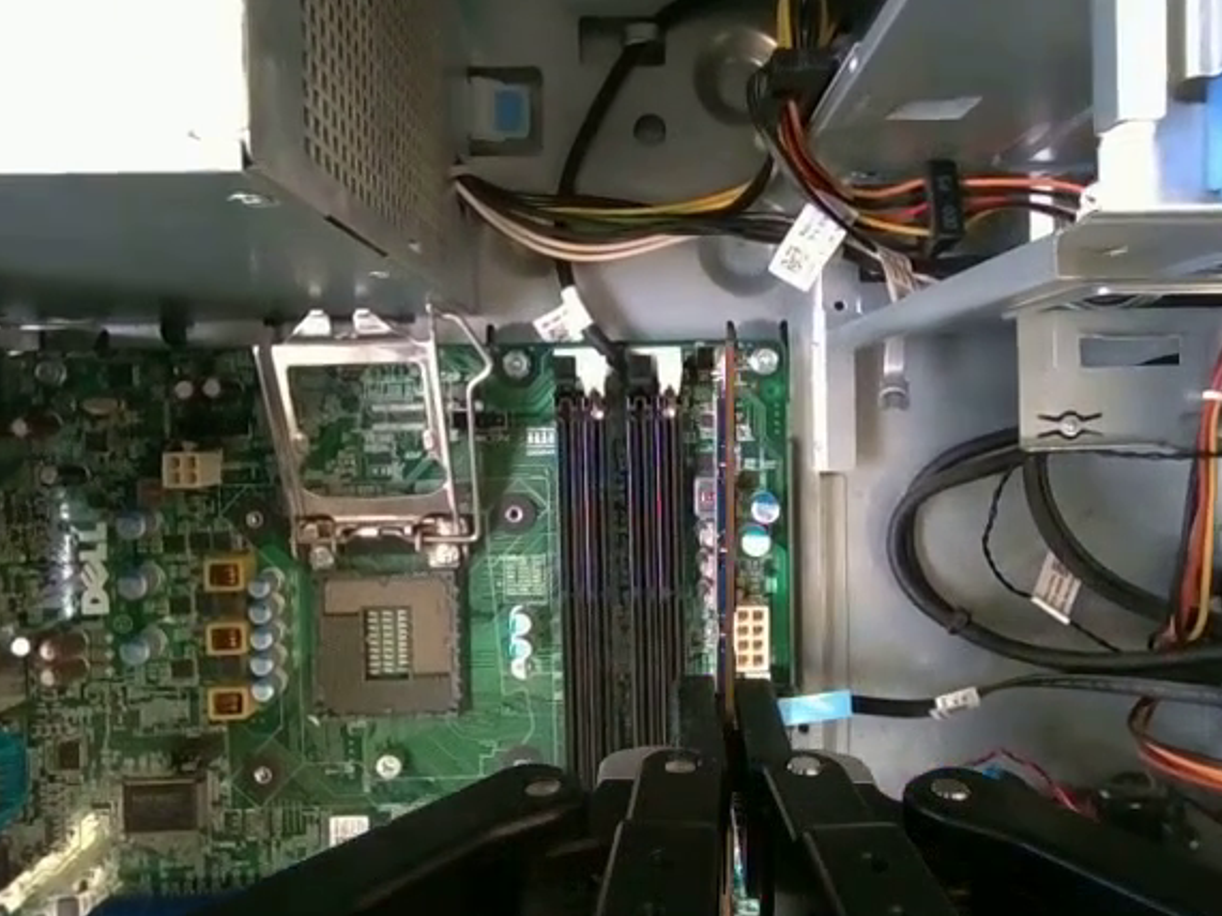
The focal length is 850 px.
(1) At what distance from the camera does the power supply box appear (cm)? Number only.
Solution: 10.2
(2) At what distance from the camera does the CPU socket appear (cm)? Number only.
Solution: 24.4
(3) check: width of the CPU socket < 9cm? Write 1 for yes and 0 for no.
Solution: 1
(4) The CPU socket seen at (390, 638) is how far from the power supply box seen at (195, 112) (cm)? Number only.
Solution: 17.4
